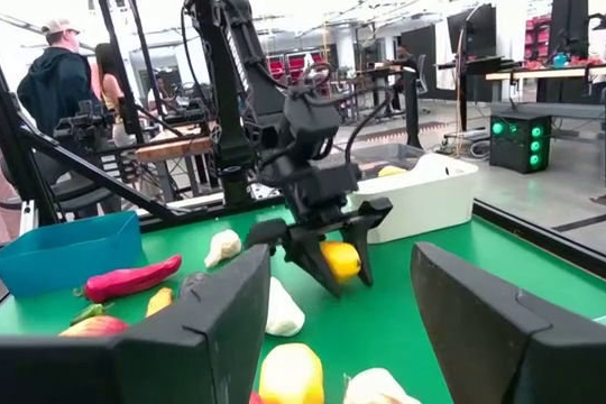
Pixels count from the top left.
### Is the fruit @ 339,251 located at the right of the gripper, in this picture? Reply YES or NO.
YES

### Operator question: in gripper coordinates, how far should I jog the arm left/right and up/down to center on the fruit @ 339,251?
0.031 m right, then 0.144 m down

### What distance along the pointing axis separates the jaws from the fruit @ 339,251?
About 0.269 m

